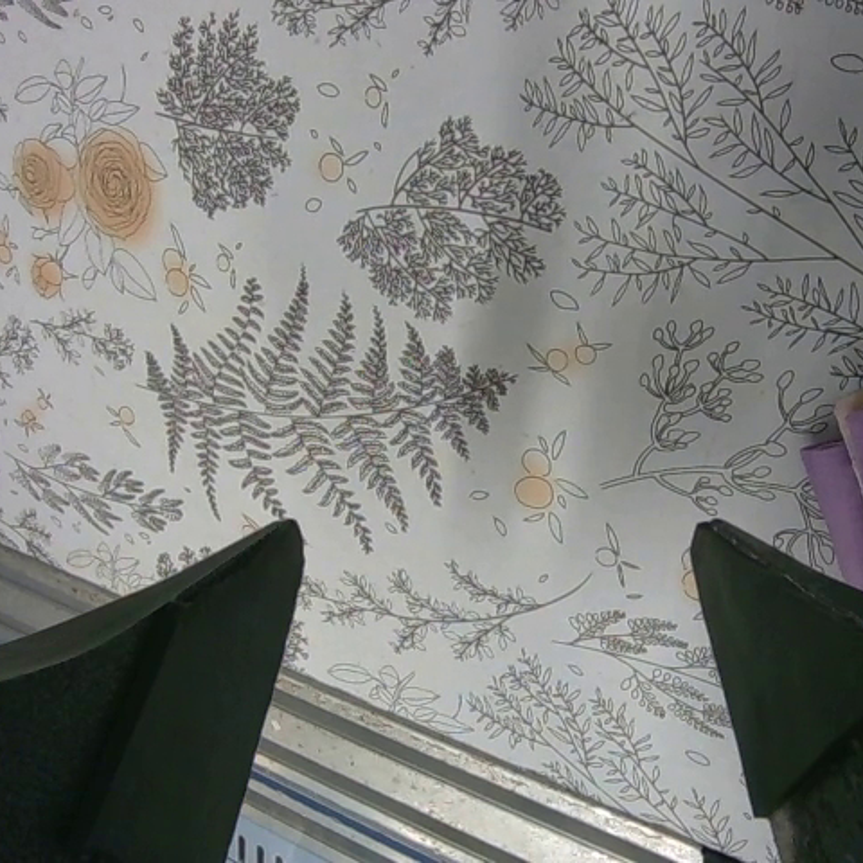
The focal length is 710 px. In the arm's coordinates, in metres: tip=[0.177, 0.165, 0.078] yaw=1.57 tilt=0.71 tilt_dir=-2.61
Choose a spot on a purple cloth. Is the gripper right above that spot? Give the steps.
Purple cloth: at (831, 475)
Where the gripper would land: (595, 442)
Gap right in the picture ≈ 0.065 m
Gap up in the picture ≈ 0.000 m
Picture right, in the arm's axes = (cos(yaw), sin(yaw)) = (cos(1.57), sin(1.57)) = (0.001, 1.000)
Picture up, in the arm's axes = (-sin(yaw), cos(yaw)) = (-1.000, 0.001)
Move = gap right × picture right + gap up × picture up = 0.065 × (0.001, 1.000) + 0.000 × (-1.000, 0.001) = (0.000, 0.065) m
Target = tip + move = (0.177, 0.165) + (0.000, 0.065) = (0.177, 0.230) m
Distance to move = √(0.000² + 0.065²) = 0.065 m
Lined up (within 0.02 m)? 0.065 ≥ 0.02, so no
